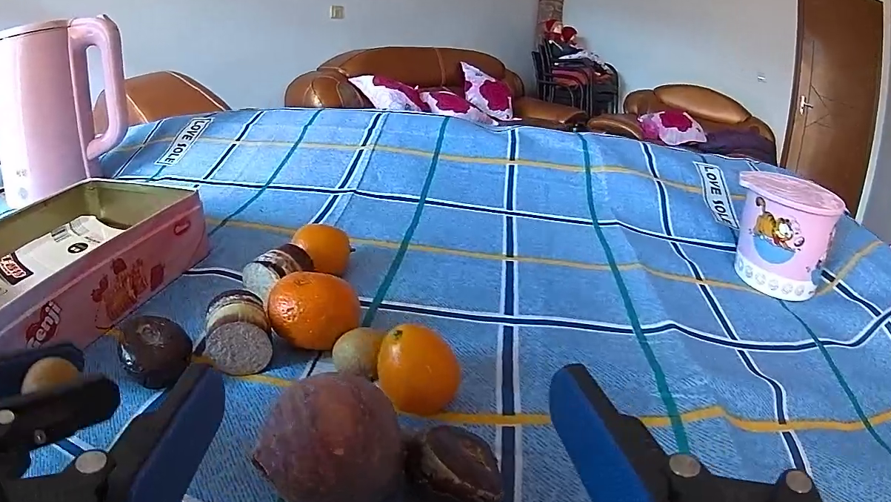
Operator: Out of the larger brown-purple round fruit at (x=327, y=449) and the dark round fruit at (x=451, y=466), which is the smaller object in actual size?
(a) the dark round fruit
(b) the larger brown-purple round fruit
Robot: a
Operator: Hey, can you tell me if the small orange fruit at (x=311, y=308) is narrower than 0.02 metres?
(a) Yes
(b) No
Robot: b
Operator: For a robot that picked up the small orange fruit at (x=311, y=308), which way would it carry it to reach the dark round fruit at (x=451, y=466), left or right in the frame?
(a) left
(b) right
Robot: b
